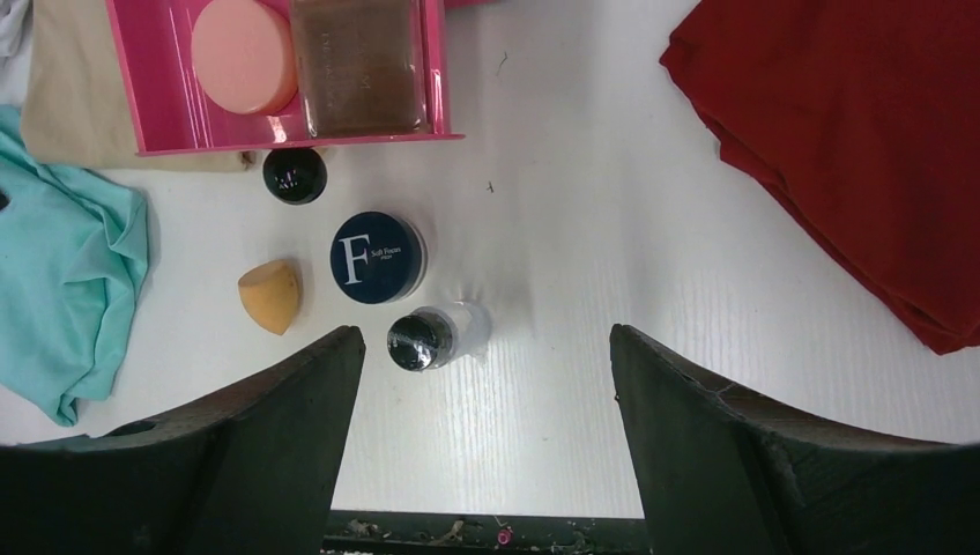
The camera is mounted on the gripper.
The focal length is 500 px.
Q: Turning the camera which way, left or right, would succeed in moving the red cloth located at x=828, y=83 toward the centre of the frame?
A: Right.
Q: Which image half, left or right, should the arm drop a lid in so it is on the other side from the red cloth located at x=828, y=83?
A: Left.
